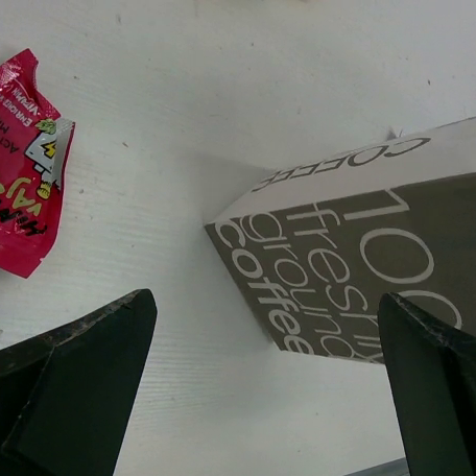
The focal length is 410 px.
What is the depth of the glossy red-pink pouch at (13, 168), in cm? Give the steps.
Real size: about 11.5 cm
Edge pixels: (13, 56), (13, 272)
Size in pixels = 272 - 56 = 216 px
Distance = focal length * real size / size in pixels = 410 * 11.5 / 216 = 21.8 cm
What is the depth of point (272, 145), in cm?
35.8
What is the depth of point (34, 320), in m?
0.24
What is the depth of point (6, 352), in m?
0.09
